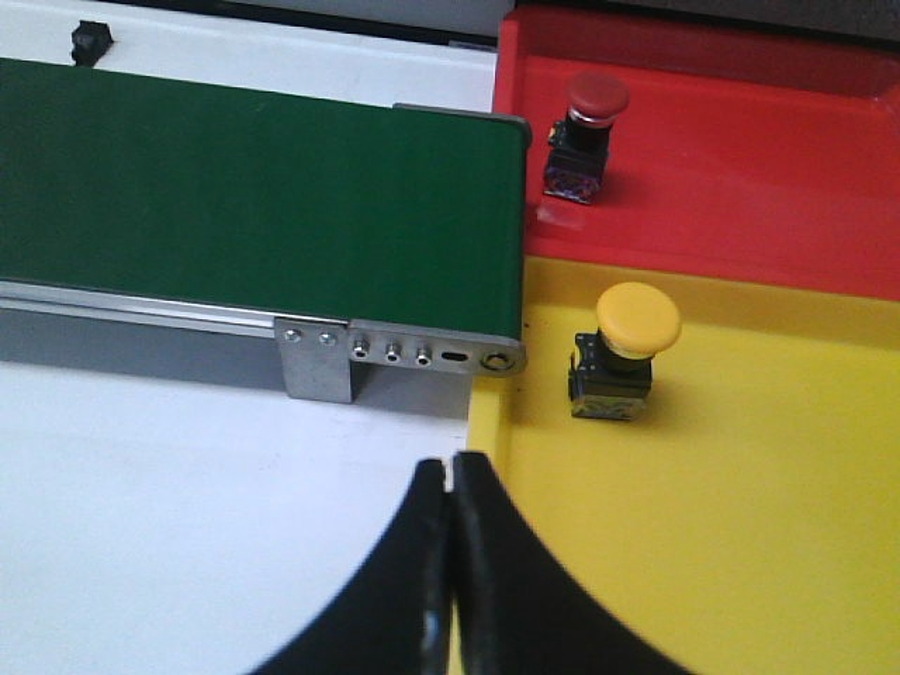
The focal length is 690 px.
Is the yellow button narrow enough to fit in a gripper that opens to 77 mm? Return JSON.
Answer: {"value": true}
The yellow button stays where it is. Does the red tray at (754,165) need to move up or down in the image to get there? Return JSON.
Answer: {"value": "down"}
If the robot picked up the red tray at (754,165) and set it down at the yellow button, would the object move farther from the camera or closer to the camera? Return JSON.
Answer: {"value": "closer"}
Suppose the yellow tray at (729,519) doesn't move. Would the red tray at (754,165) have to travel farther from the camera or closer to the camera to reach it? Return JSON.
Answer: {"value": "closer"}
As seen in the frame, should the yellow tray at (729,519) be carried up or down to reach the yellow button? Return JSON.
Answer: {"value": "up"}
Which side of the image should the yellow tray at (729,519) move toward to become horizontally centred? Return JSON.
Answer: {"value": "left"}
